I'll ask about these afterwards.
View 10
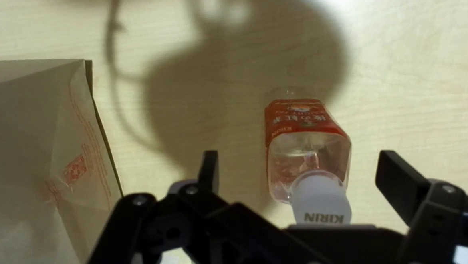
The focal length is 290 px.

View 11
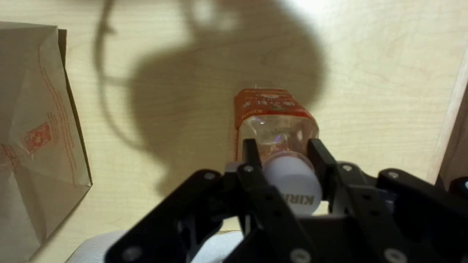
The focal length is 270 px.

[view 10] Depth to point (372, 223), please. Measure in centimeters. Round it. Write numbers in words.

Forty-one centimetres

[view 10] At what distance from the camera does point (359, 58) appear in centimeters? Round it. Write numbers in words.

Thirty-three centimetres

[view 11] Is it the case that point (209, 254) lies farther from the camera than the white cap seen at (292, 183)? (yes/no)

Yes

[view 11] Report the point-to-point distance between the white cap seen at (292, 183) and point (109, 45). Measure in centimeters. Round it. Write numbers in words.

Twenty-nine centimetres

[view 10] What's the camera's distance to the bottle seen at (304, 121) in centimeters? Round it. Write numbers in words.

Twenty-two centimetres

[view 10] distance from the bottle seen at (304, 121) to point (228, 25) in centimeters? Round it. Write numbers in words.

Seventeen centimetres

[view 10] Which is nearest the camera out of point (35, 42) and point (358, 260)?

Point (358, 260)

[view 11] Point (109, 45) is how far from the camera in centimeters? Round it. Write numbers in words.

Thirty-two centimetres

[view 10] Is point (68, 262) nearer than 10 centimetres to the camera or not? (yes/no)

No

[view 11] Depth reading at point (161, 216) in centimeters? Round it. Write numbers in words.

Nine centimetres

